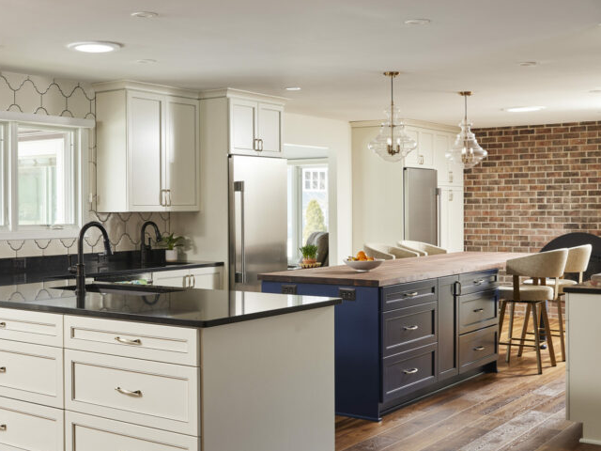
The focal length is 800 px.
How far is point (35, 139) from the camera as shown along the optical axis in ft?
18.7

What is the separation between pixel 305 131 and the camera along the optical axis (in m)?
8.20

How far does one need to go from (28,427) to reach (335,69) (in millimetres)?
3131

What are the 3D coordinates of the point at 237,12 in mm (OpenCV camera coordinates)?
(-305, -1023, 3823)

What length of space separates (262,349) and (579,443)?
6.51ft

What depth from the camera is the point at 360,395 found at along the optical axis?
4.72 metres

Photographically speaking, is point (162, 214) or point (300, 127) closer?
point (162, 214)

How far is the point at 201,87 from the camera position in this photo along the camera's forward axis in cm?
622

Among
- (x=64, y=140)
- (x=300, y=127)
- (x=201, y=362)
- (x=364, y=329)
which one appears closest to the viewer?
(x=201, y=362)

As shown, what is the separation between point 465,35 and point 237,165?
96.8 inches

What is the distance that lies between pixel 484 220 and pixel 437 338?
15.7 feet

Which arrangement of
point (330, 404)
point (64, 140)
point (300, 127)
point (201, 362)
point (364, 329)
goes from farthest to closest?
point (300, 127) → point (64, 140) → point (364, 329) → point (330, 404) → point (201, 362)

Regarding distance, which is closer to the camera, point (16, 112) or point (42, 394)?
point (42, 394)

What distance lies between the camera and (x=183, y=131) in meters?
6.31

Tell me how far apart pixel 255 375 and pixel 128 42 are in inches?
86.8

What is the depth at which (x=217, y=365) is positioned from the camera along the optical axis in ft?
9.97

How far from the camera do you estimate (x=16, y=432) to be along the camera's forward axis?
360 centimetres

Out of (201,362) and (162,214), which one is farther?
(162,214)

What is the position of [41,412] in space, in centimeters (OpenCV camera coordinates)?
(-114, 82, 348)

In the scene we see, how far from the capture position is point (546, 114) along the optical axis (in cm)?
835

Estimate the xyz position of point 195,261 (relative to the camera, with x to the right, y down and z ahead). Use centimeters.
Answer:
(-84, 29, 641)

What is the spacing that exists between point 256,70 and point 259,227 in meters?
1.51

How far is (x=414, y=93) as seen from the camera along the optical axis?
674 centimetres
